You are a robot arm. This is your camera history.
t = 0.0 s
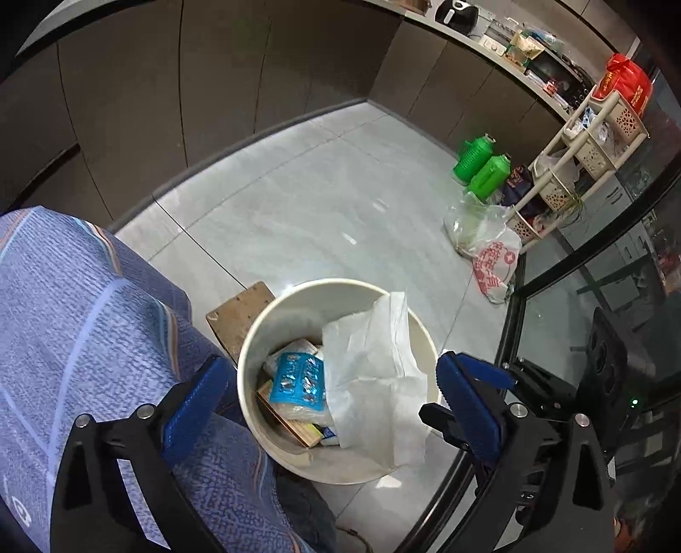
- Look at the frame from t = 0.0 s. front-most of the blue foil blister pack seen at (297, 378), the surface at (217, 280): blue foil blister pack seen at (297, 378)
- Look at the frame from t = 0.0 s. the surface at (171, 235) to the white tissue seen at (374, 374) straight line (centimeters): 77.5
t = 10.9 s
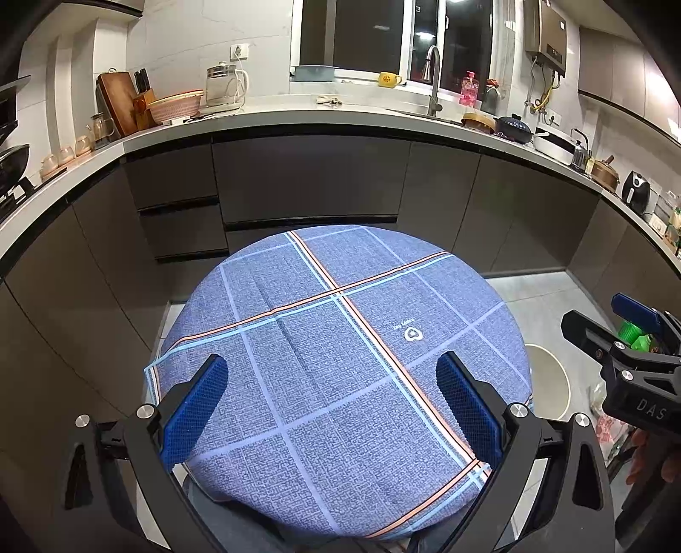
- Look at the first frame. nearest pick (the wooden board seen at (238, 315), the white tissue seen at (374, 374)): white tissue
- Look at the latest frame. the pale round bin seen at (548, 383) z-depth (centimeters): 42.3
